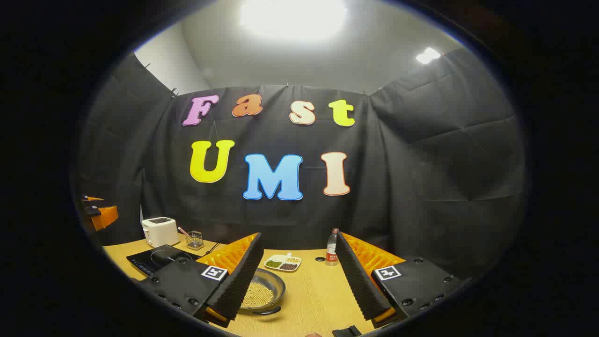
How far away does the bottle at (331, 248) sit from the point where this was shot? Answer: It's 23.6 inches away.
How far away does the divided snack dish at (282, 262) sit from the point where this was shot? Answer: It's 23.8 inches away.
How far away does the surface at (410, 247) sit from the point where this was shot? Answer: It's 21.4 inches away.
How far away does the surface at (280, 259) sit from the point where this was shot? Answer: It's 25.4 inches away.
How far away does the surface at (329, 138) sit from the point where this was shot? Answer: It's 39.7 inches away.
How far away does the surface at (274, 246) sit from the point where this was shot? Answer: It's 32.4 inches away.
